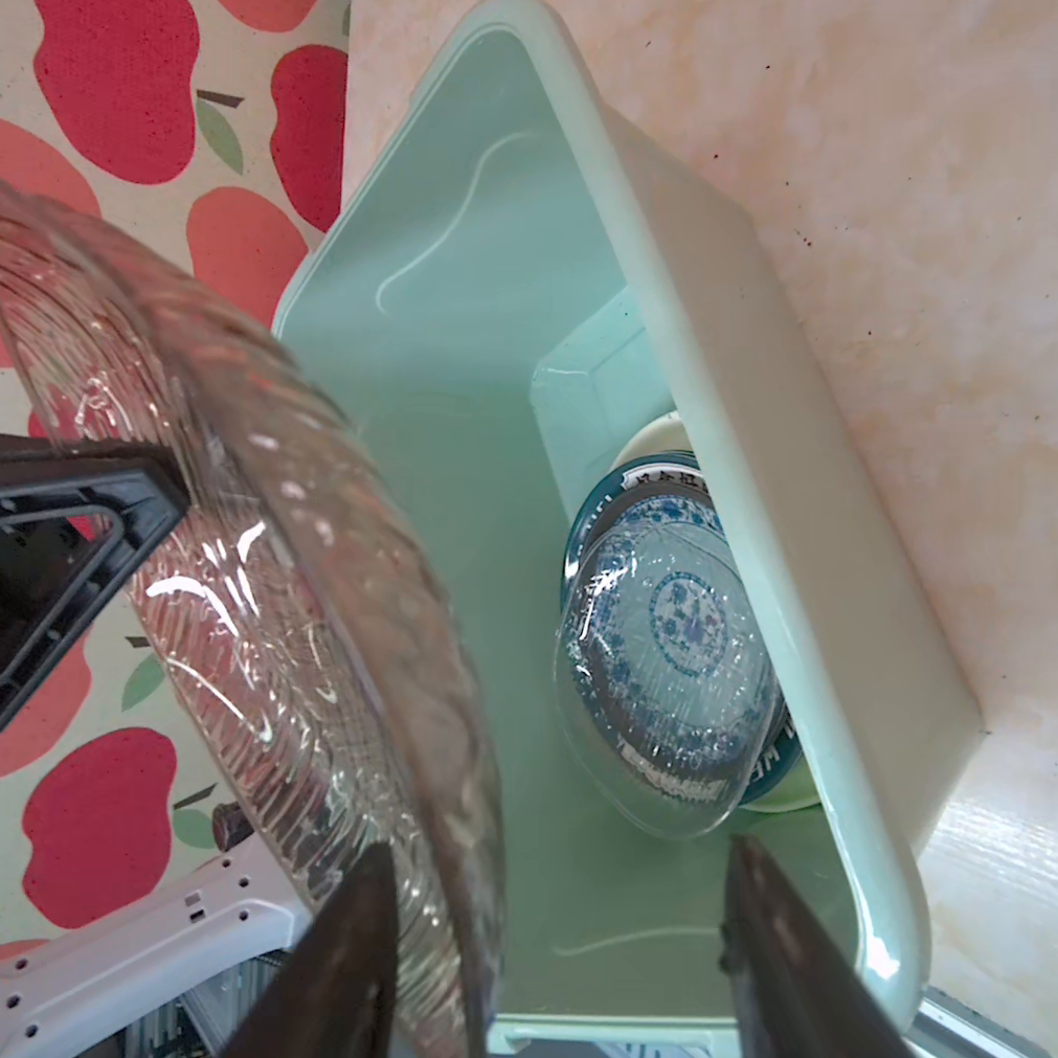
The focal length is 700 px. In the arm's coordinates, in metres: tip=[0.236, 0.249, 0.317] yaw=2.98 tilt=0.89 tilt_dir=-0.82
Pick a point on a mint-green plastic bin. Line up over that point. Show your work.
Mint-green plastic bin: at (537, 289)
Where the gripper would land: (1031, 628)
Offset right in the image ≈ -0.240 m
Offset up in the image ≈ 0.175 m
Image right, in the arm's axes = (cos(yaw), sin(yaw)) = (cos(2.98), sin(2.98)) = (-0.987, 0.161)
Image up, in the arm's axes = (-sin(yaw), cos(yaw)) = (-0.161, -0.987)
Move = offset right × image right + offset up × image up = -0.240 × (-0.987, 0.161) + 0.175 × (-0.161, -0.987) = (0.209, -0.211) m
New position = tip + move = (0.236, 0.249) + (0.209, -0.211) = (0.445, 0.038) m
Length of the move = √(0.209² + (-0.211)²) = 0.297 m
Lined up to begin with (within 0.02 m)? 0.297 ≥ 0.02, so no
